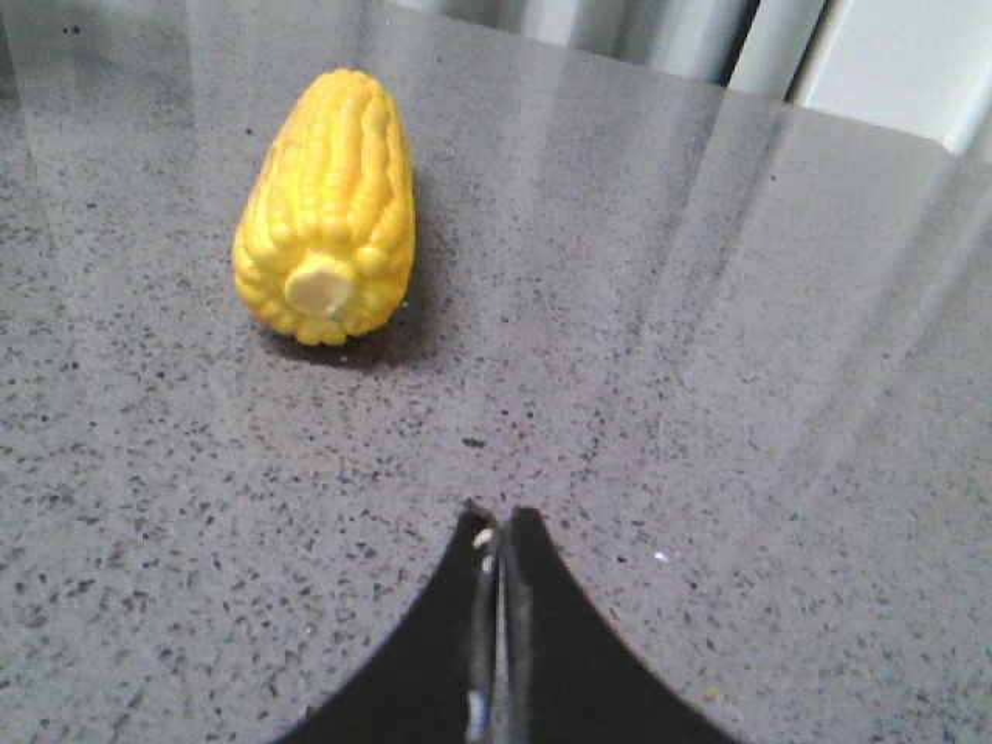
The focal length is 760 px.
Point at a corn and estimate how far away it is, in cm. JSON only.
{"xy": [326, 236], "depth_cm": 20.0}
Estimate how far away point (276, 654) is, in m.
0.145
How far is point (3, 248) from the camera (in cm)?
23.4
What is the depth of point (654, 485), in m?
0.206
